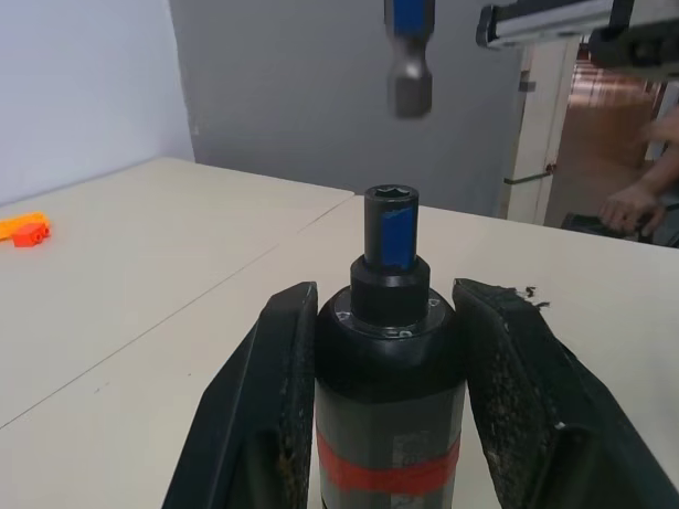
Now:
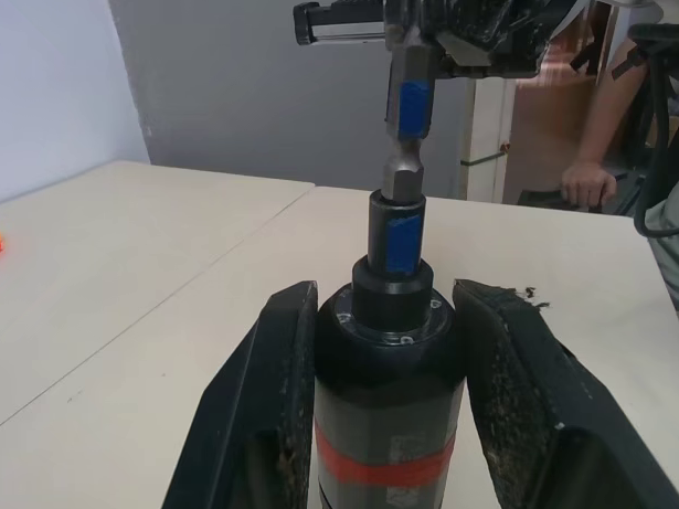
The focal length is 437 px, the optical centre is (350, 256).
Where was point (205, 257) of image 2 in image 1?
[238, 259]
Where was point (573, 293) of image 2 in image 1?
[615, 327]
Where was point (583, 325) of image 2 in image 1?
[624, 363]
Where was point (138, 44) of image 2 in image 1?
[192, 46]
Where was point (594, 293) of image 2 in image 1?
[638, 329]
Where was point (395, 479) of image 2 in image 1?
moved
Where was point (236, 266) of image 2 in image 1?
[267, 270]
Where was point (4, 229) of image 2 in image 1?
[53, 216]
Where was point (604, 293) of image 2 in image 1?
[650, 330]
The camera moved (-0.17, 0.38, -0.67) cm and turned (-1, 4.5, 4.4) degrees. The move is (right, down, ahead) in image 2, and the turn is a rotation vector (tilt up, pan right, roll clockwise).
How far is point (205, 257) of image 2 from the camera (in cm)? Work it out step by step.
In image 1: (238, 259)
Lens distortion: small
With the camera's turn undone = (238, 259) rotated by (1, -4.5, -4.4) degrees = (201, 261)
Shift in x = 201 − 205 = -4 px, too small to triangulate
Depth ≈ 42.3 cm
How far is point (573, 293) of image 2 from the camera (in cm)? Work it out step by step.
In image 1: (615, 327)
Lens distortion: small
With the camera's turn undone = (615, 327) rotated by (1, -4.5, -4.4) degrees = (574, 298)
Shift in y = 298 − 293 = 5 px, too small to triangulate
Depth ≈ 34.0 cm
